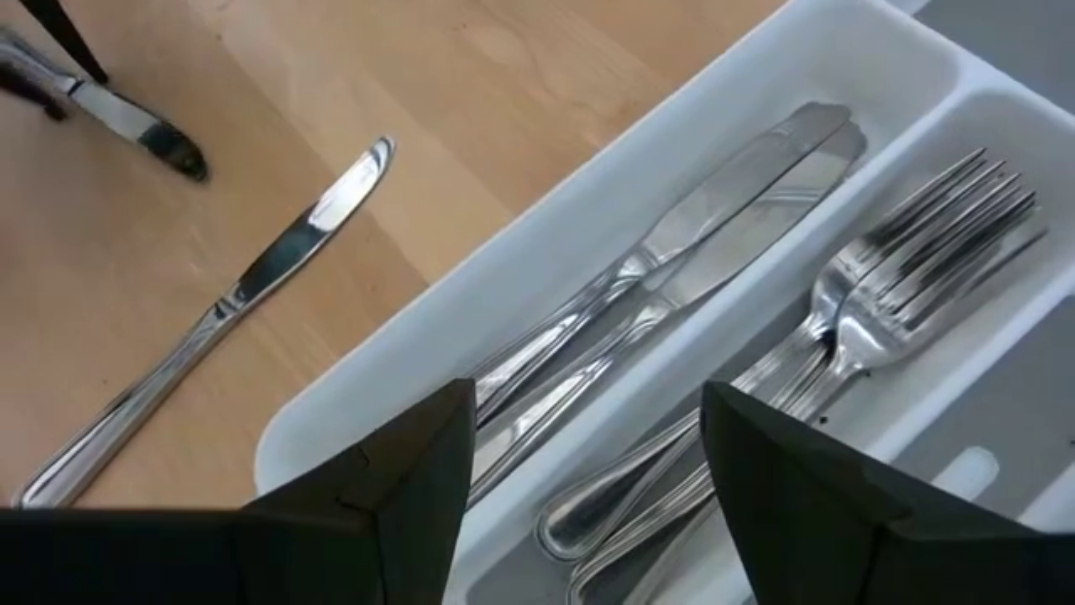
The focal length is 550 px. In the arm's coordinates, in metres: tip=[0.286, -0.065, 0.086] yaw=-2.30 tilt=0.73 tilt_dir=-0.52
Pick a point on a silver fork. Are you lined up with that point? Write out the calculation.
Silver fork: pixel (580, 518)
Spot straight below the gripper: (610, 439)
Gap right in the image: about -0.012 m
Gap up in the image: about -0.024 m
Image right, in the arm's axes = (cos(yaw), sin(yaw)) = (cos(-2.30), sin(-2.30)) = (-0.666, -0.746)
Image up, in the arm's axes = (-sin(yaw), cos(yaw)) = (0.746, -0.666)
Move = gap right * image right + gap up * image up = -0.012 * (-0.666, -0.746) + (-0.024) * (0.746, -0.666) = (-0.010, 0.025) m
Target = tip + move = (0.286, -0.065) + (-0.010, 0.025) = (0.276, -0.040) m
Distance to move = sqrt((-0.010)^2 + 0.025^2) = 0.027 m
Lined up (within 0.02 m)? 0.027 >= 0.02, so no
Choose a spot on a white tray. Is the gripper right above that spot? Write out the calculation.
White tray: pixel (842, 51)
Spot straight below the gripper: (610, 439)
Gap right in the image: about 0.091 m
Gap up in the image: about 0.139 m
Image right, in the arm's axes = (cos(yaw), sin(yaw)) = (cos(-2.30), sin(-2.30)) = (-0.666, -0.746)
Image up, in the arm's axes = (-sin(yaw), cos(yaw)) = (0.746, -0.666)
Move = gap right * image right + gap up * image up = 0.091 * (-0.666, -0.746) + 0.139 * (0.746, -0.666) = (0.043, -0.160) m
Target = tip + move = (0.286, -0.065) + (0.043, -0.160) = (0.329, -0.225) m
Distance to move = sqrt(0.043^2 + (-0.160)^2) = 0.166 m
Lined up (within 0.02 m)? 0.166 >= 0.02, so no
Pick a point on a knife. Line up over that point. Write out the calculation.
Knife: pixel (64, 476)
Spot straight below the gripper: (610, 439)
Gap right in the image: about -0.221 m
Gap up in the image: about -0.011 m
Image right, in the arm's axes = (cos(yaw), sin(yaw)) = (cos(-2.30), sin(-2.30)) = (-0.666, -0.746)
Image up, in the arm's axes = (-sin(yaw), cos(yaw)) = (0.746, -0.666)
Move = gap right * image right + gap up * image up = -0.221 * (-0.666, -0.746) + (-0.011) * (0.746, -0.666) = (0.139, 0.172) m
Target = tip + move = (0.286, -0.065) + (0.139, 0.172) = (0.425, 0.107) m
Distance to move = sqrt(0.139^2 + 0.172^2) = 0.221 m
Lined up already (within 0.02 m)? 0.221 >= 0.02, so no
